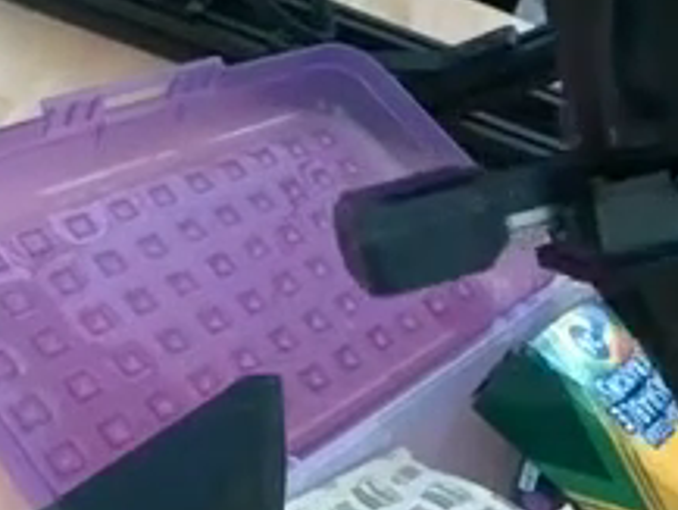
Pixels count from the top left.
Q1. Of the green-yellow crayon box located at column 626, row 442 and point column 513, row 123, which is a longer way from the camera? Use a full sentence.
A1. Comparing point column 513, row 123 and the green-yellow crayon box located at column 626, row 442, the more distant object is point column 513, row 123.

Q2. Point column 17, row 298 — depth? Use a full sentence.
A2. In this image, the depth of point column 17, row 298 is roughly 30.3 cm.

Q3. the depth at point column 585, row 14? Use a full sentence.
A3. From the lens, point column 585, row 14 is about 21.6 cm away.

